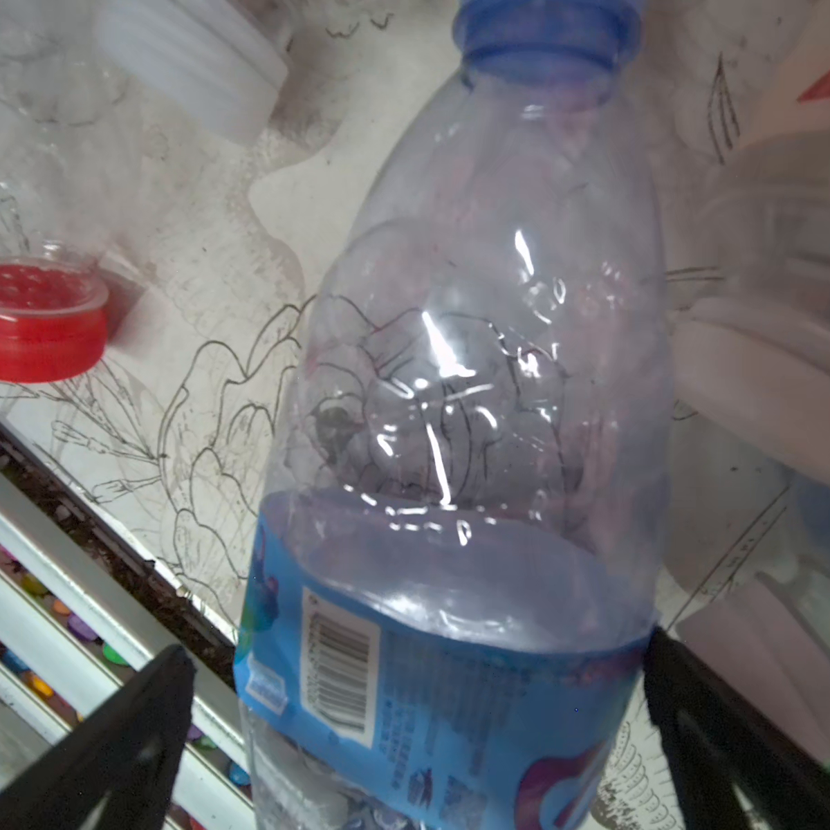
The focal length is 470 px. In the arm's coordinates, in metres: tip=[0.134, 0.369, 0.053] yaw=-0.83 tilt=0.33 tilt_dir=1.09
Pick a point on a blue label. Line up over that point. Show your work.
Blue label: pixel (469, 733)
Going straight down, the gripper lands at: (421, 673)
Offset right in the image: about 0.010 m
Offset up in the image: about -0.009 m
Image right, in the arm's axes = (cos(yaw), sin(yaw)) = (cos(-0.83), sin(-0.83)) = (0.675, -0.738)
Image up, in the arm's axes = (-sin(yaw), cos(yaw)) = (0.738, 0.675)
Move = offset right * image right + offset up * image up = 0.010 * (0.675, -0.738) + (-0.009) * (0.738, 0.675) = (0.000, -0.013) m
Goal = tip + move = (0.134, 0.369) + (0.000, -0.013) = (0.134, 0.356) m
Length of the move = sqrt(0.000^2 + (-0.013)^2) = 0.013 m
Already lined up (within 0.02 m)? 0.013 < 0.02, so yes
